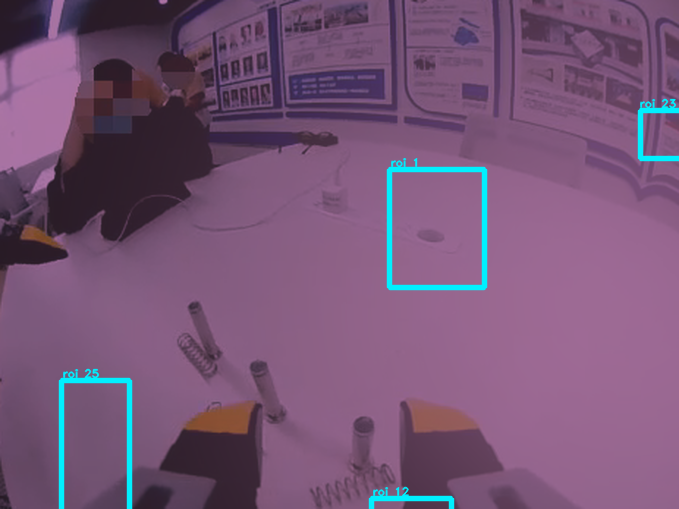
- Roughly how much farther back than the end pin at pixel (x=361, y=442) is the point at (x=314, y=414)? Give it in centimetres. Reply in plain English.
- Around 6.3cm, I think.
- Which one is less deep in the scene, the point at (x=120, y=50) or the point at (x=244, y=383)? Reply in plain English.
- The point at (x=244, y=383) is closer to the camera.
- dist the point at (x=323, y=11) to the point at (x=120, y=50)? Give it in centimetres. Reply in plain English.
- The distance is about 327.7cm.
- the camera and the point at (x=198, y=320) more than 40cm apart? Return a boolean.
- False
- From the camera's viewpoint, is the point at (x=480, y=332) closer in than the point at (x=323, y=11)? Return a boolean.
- True
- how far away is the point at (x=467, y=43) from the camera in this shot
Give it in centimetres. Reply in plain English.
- Estimated at 154.1cm.
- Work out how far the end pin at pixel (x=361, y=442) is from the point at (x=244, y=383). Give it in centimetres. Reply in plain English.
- Best guess: 12.5cm.
